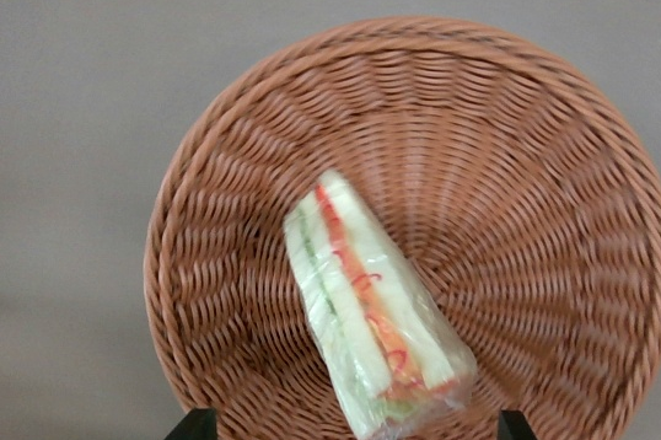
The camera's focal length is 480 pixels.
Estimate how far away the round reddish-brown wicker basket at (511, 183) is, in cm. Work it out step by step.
Real span ≈ 29.0 cm
Edges: (184, 405), (636, 136)
Span in pixels = sqrt((636 - 184)^2 + (405 - 136)^2) = 526 px
Distance from the camera = focal length * real span / span in pixels = 480 * 29.0 / 526 = 26.5 cm
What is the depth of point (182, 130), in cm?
29.3
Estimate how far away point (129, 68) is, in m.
0.286
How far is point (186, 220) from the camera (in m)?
0.263
